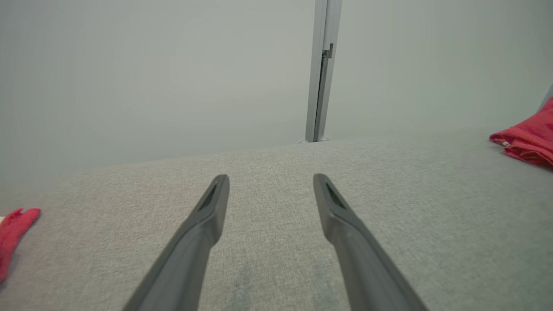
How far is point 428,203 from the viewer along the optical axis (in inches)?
7.63

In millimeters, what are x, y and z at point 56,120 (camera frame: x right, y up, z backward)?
(-496, 103, -451)

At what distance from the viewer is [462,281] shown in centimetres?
13.0

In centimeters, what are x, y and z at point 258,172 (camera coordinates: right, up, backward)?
(-2.2, -0.8, -24.9)

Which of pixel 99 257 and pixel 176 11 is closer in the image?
pixel 99 257

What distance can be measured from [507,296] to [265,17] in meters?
0.565

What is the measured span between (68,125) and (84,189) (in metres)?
0.370

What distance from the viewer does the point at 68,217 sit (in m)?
0.186

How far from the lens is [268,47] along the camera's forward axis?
49.7 cm

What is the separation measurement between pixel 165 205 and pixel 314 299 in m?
0.154

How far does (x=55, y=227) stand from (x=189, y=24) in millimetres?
439

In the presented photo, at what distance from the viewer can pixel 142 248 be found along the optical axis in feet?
0.509

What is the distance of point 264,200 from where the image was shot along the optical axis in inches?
7.95

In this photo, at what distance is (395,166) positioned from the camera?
25.7cm

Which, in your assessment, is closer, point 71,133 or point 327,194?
point 327,194

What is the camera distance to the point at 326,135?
0.671 metres

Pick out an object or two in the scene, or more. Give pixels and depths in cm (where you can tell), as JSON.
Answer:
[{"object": "garment", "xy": [525, 138]}, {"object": "grey post", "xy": [322, 68], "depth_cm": 57.0}]

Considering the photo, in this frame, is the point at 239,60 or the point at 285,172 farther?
the point at 239,60
